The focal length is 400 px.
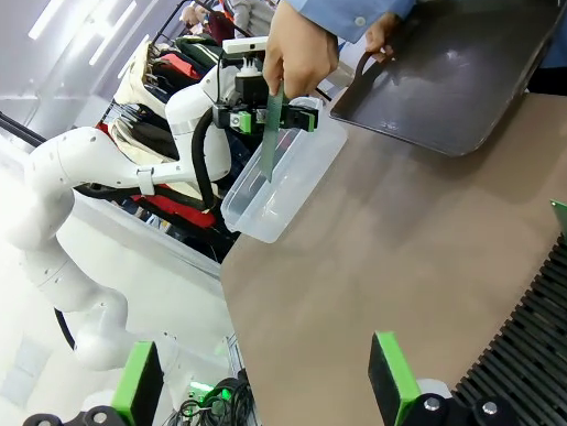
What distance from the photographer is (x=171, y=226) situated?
2.511 meters

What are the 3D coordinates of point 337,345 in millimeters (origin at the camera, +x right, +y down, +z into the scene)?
(73, 174, 504)

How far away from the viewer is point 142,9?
17.193 ft

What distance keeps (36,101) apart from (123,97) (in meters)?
2.663

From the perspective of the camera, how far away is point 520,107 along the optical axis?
0.441 meters

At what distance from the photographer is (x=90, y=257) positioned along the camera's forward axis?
1832 mm

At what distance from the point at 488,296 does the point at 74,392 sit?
7.803 feet

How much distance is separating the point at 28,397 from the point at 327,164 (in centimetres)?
231.3

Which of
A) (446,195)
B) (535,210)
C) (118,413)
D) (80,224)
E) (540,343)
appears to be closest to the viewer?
(118,413)

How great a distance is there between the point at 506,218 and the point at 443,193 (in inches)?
4.75

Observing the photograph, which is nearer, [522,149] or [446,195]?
[522,149]

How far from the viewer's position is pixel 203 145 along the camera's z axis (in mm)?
622

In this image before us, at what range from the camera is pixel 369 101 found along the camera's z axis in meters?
0.694

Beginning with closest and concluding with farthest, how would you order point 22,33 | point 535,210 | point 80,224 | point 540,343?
point 540,343 < point 535,210 < point 80,224 < point 22,33

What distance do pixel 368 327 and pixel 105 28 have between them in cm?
511.2

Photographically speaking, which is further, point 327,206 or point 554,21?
point 327,206

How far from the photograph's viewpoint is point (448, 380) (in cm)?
33.5

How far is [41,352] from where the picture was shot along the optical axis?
186.6cm

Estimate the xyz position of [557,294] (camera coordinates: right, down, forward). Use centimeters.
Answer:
(23.3, 6.5, 27.6)

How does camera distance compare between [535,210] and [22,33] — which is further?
[22,33]

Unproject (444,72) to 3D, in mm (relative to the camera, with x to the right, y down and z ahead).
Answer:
(240, -210, 535)

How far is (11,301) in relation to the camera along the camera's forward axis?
175.5 centimetres

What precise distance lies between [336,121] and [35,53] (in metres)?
3.352
